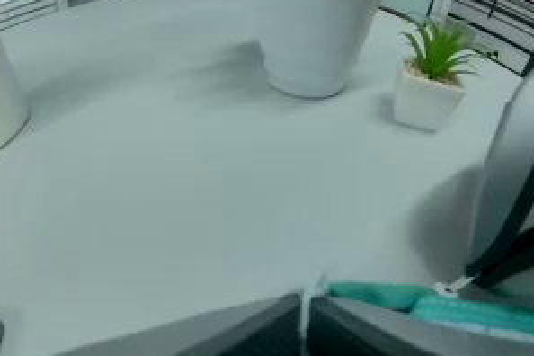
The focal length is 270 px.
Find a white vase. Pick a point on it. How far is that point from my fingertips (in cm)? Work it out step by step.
Where the fingertips would meet: pixel (324, 285), depth ≈ 11.0 cm
White vase: pixel (315, 24), depth ≈ 17.4 cm
Ahead = object depth - fingertip depth = 17.4 - 11.0 = 6.4 cm
Right of the fingertips ≈ -0.1 cm
Down from the fingertips ≈ -14.7 cm
Total distance = √(ahead² + right² + down²) = √(6.4² + (-0.1)² + (-14.7)²) = 16.0 cm
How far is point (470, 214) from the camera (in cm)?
15.6
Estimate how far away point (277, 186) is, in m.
0.159
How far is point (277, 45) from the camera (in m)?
0.197
